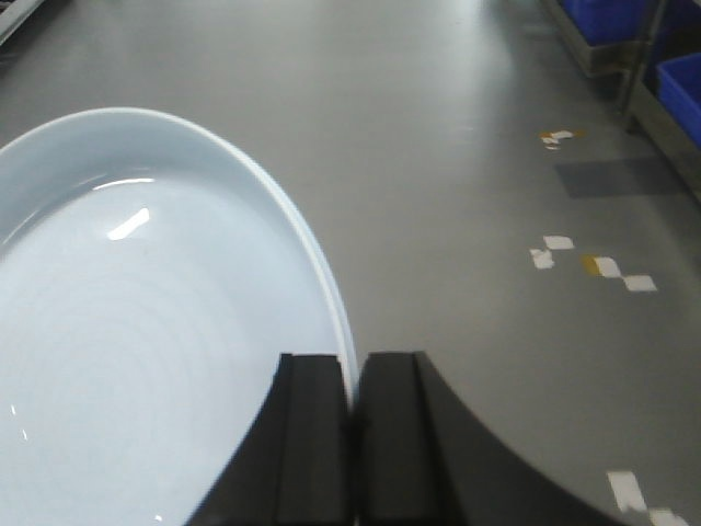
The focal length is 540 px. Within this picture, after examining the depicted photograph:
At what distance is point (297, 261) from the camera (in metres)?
0.15

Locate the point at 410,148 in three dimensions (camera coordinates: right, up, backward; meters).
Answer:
(0.207, 0.334, -1.865)

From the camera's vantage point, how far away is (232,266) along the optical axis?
164 mm

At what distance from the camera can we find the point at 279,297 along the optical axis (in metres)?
0.16

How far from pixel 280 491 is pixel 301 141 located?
1.93m

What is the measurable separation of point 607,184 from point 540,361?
0.69m

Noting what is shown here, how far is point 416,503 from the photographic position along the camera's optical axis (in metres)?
0.08

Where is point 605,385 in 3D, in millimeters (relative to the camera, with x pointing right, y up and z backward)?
(541, -297, -1160)

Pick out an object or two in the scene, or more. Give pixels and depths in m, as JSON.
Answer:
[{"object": "large pale bluish-white plate", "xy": [153, 329], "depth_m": 0.172}]

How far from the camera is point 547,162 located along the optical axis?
1.73m

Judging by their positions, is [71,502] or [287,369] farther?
[71,502]

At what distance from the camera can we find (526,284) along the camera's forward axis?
1.38 m

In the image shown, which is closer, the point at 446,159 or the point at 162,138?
the point at 162,138

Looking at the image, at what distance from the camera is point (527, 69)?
85.60 inches

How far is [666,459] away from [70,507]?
3.812 feet

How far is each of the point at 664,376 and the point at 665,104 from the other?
859mm

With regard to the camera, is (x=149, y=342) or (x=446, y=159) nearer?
(x=149, y=342)

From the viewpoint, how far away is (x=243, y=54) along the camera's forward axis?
100.63 inches
